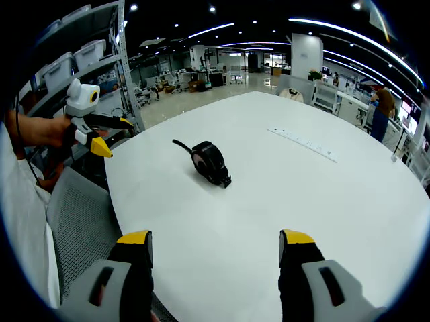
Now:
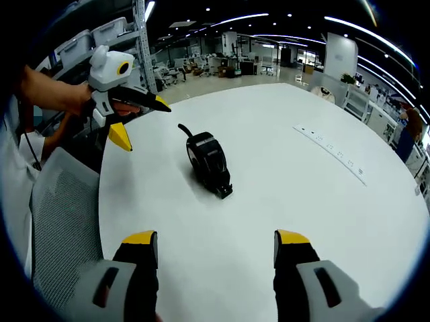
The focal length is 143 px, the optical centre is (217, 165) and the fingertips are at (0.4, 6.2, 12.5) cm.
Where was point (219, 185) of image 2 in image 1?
[221, 178]
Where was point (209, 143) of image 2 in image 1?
[211, 147]
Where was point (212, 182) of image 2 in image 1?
[216, 176]
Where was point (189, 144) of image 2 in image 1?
[196, 151]
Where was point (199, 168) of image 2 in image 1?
[205, 168]
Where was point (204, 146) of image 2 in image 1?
[208, 150]
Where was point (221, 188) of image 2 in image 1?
[223, 180]
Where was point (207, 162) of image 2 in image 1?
[212, 161]
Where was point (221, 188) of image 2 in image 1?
[223, 180]
